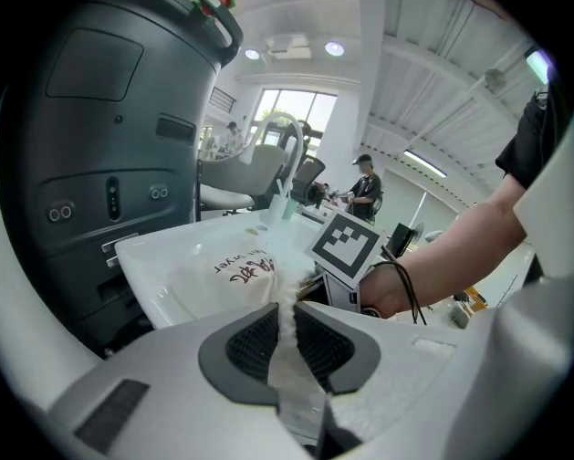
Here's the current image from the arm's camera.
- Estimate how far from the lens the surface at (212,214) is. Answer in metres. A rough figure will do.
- 0.75 m
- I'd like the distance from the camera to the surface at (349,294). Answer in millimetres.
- 119 mm
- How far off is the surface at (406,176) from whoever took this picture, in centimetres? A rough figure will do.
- 386 cm
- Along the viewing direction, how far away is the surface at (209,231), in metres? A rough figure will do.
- 0.30 m
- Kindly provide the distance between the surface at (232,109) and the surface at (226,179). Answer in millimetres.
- 7216 mm
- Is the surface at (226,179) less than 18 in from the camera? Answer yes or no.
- No
